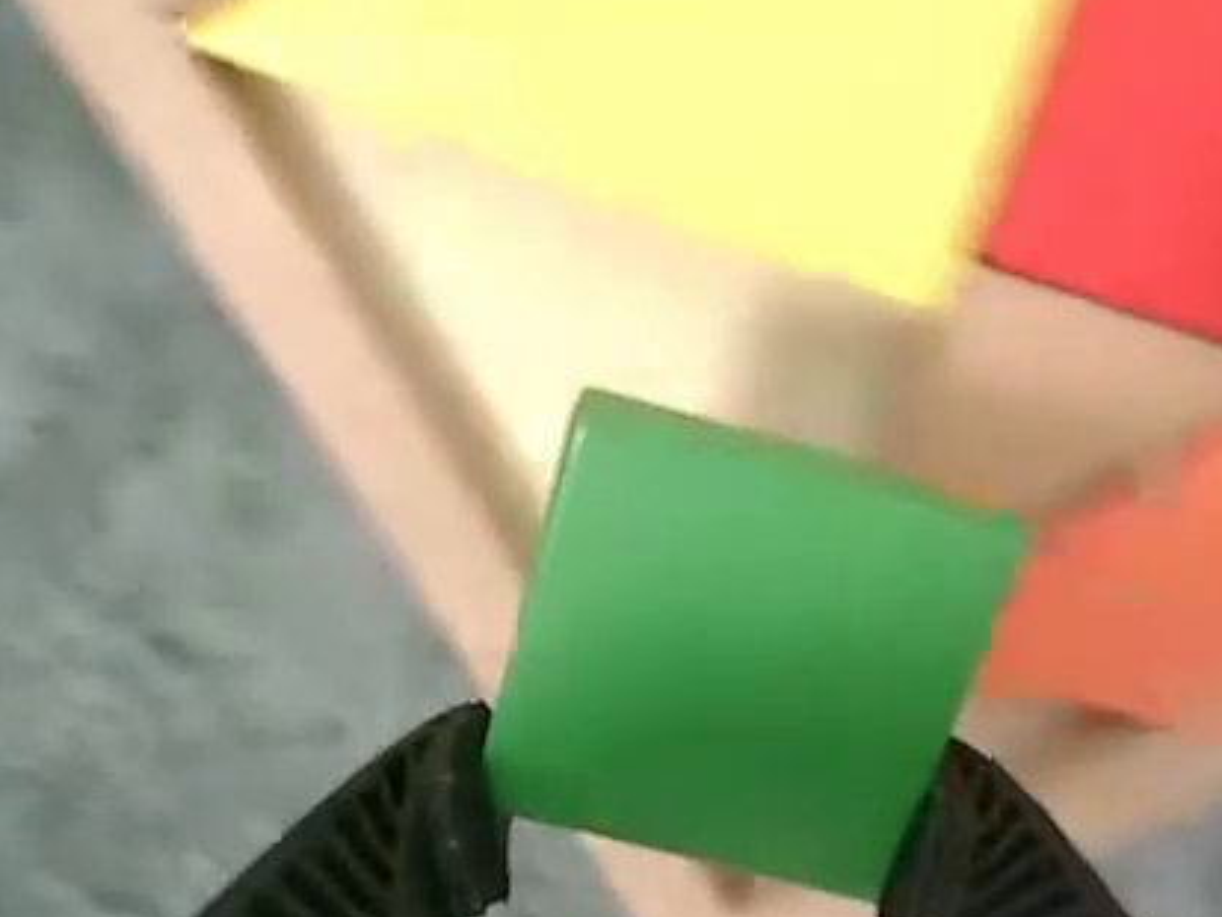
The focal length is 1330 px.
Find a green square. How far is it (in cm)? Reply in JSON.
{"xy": [755, 628], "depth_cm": 11.5}
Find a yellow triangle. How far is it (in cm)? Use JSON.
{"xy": [773, 51], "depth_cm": 12.2}
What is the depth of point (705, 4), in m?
0.121
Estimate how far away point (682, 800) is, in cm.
12.1
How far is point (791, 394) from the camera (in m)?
0.138
